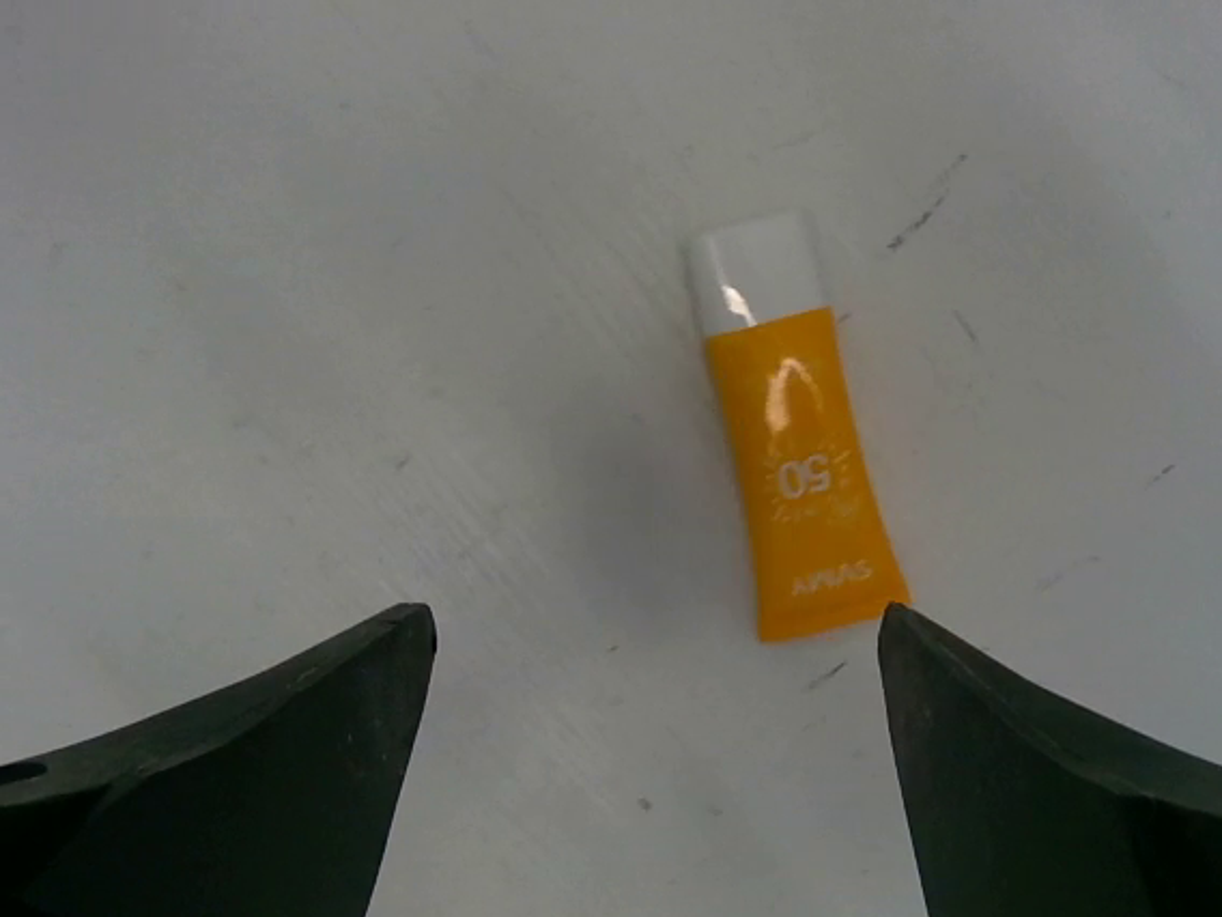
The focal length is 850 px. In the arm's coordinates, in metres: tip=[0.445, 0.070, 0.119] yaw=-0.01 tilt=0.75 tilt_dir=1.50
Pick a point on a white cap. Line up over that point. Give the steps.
White cap: at (762, 274)
Going straight down, the gripper lands at: (648, 539)
Offset right in the picture ≈ 0.029 m
Offset up in the picture ≈ 0.073 m
Picture right, in the arm's axes = (cos(yaw), sin(yaw)) = (cos(-0.01), sin(-0.01)) = (1.000, -0.010)
Picture up, in the arm's axes = (-sin(yaw), cos(yaw)) = (0.010, 1.000)
Move = offset right × picture right + offset up × picture up = 0.029 × (1.000, -0.010) + 0.073 × (0.010, 1.000) = (0.030, 0.073) m
New position = tip + move = (0.445, 0.070) + (0.030, 0.073) = (0.475, 0.143) m
Length of the move = √(0.030² + 0.073²) = 0.079 m
Lined up before moving (within 0.02 m)? 0.079 ≥ 0.02, so no
